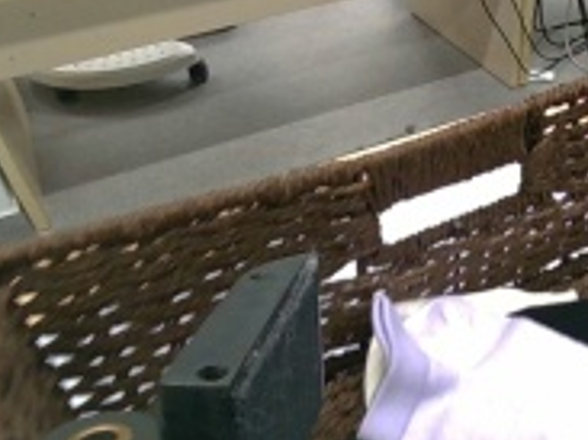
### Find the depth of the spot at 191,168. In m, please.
1.725 m.

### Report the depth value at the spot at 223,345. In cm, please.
7.9 cm.

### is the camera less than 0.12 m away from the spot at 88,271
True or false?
False.

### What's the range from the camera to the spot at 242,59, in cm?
214.9 cm.

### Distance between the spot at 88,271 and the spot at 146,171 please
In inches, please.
59.0 in.

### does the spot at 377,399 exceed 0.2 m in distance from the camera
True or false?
True.

